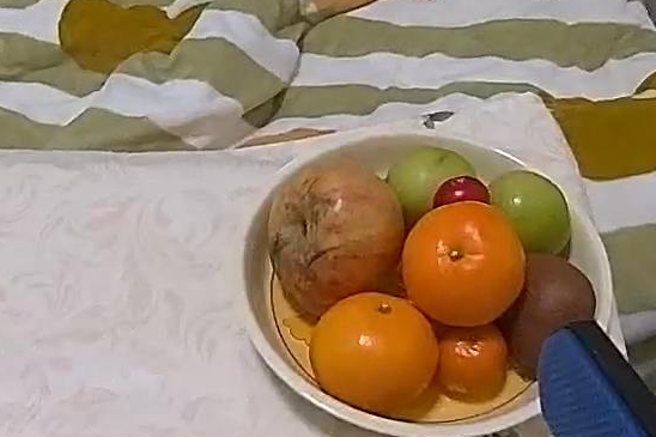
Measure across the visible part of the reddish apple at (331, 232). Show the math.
Real size: about 7.0 cm
Endpoints: (271, 259), (400, 203)
Apparent size = sqrt((400 - 271)^2 + (259 - 203)^2) = 141 px
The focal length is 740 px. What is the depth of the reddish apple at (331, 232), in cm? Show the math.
Depth = focal length * real size / apparent size = 740 * 7.0 / 141 = 36.7 cm
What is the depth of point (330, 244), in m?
0.337
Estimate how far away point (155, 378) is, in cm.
35.7
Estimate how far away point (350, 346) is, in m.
0.311
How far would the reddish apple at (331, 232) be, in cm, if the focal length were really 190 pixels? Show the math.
Depth = focal length * real size / apparent size = 190 * 7.0 / 141 = 9.4 cm
